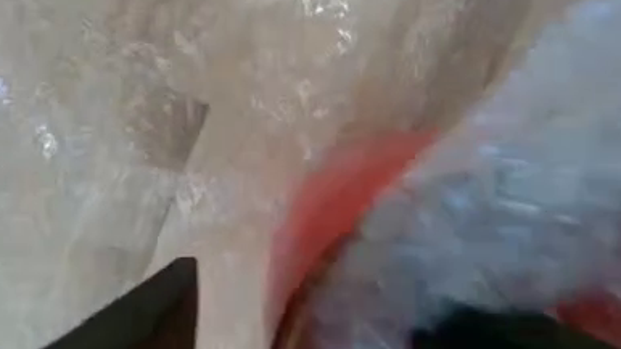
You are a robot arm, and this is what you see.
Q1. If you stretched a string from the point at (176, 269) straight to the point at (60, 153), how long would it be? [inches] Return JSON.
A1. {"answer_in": 4.6}

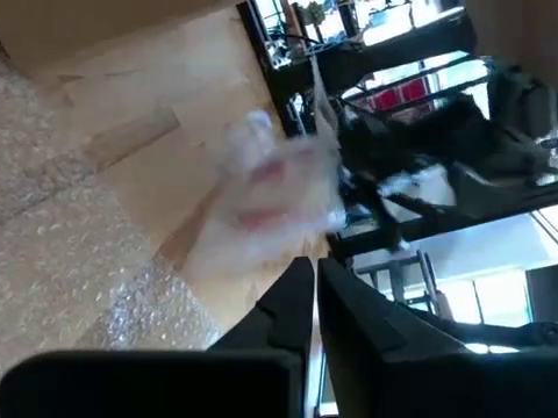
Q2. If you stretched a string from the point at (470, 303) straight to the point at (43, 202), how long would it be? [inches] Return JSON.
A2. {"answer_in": 155.9}

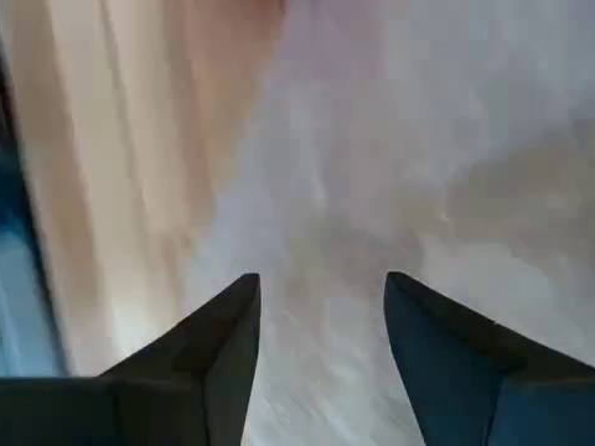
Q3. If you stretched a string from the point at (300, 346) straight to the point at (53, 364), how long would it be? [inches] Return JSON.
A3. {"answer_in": 6.9}

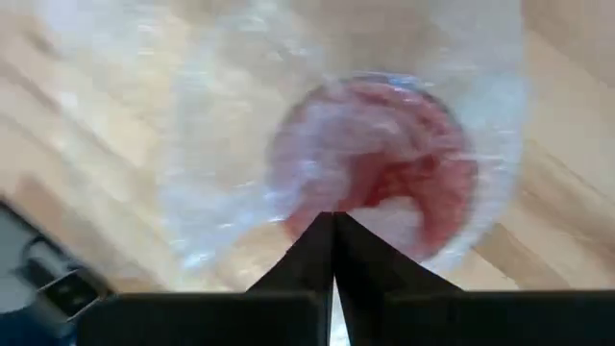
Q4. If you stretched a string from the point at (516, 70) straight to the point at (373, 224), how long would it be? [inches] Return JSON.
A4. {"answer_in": 5.7}

